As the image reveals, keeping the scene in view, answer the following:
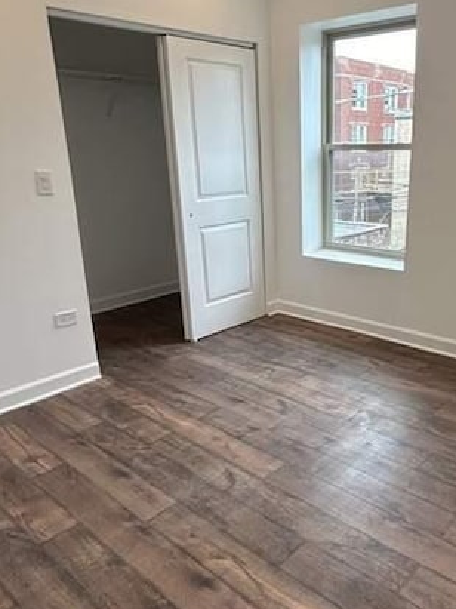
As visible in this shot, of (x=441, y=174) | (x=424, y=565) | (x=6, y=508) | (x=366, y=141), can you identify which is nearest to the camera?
(x=424, y=565)

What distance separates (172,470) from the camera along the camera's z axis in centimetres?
235

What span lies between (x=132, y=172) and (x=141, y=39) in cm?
132

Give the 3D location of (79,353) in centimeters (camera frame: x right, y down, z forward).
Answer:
(-87, 30, 331)

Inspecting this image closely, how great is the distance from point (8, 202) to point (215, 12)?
6.02 feet

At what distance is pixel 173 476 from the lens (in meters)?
2.30

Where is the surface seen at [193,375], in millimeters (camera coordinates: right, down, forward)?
(-189, 450, 3297)

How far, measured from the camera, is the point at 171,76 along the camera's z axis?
11.0ft

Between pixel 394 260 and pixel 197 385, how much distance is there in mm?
1698

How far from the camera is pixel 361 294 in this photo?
374cm

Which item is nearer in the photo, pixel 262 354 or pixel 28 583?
pixel 28 583

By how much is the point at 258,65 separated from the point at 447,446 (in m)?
2.96

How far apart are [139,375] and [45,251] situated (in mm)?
925

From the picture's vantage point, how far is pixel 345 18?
336cm

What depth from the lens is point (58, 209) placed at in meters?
3.09

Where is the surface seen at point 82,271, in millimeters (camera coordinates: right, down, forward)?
(-831, -188, 3242)

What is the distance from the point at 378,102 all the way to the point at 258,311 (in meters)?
1.85

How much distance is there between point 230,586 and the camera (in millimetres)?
1699

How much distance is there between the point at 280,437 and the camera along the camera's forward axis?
8.25 feet

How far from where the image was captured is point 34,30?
283 centimetres

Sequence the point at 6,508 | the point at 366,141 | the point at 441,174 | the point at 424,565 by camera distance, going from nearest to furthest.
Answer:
the point at 424,565
the point at 6,508
the point at 441,174
the point at 366,141

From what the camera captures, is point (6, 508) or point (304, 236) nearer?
point (6, 508)
